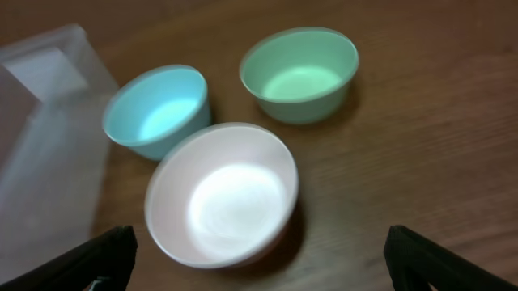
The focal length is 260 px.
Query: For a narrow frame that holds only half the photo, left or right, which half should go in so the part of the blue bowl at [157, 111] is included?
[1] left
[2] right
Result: 1
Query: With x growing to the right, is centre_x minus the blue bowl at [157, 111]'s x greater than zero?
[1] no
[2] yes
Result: 2
